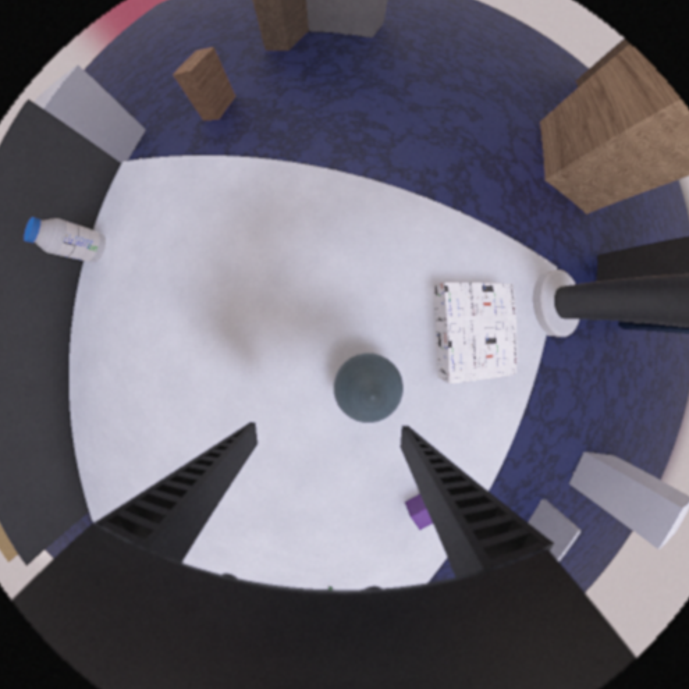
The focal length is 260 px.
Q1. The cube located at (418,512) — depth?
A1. Approximately 25.5 cm.

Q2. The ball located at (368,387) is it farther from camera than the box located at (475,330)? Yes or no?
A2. No.

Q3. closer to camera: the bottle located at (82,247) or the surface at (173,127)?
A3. The bottle located at (82,247), by the look of it.

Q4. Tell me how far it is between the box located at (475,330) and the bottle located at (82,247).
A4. About 51.0 cm.

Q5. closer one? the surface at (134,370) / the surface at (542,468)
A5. It looks like the surface at (134,370) is nearer.

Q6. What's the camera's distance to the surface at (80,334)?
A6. About 26.1 cm from the camera.

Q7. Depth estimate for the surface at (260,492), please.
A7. Somewhere near 28.3 cm.

